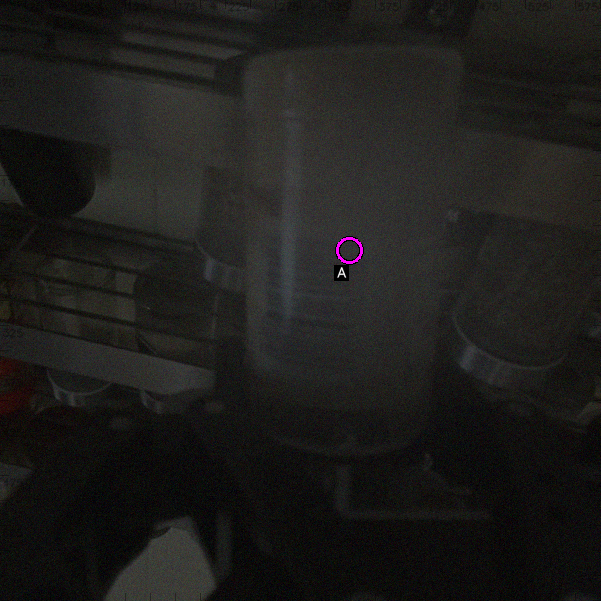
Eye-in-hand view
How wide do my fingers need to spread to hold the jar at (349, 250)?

3.9 cm

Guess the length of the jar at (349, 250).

8.0 cm

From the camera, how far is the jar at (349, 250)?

11.5 cm

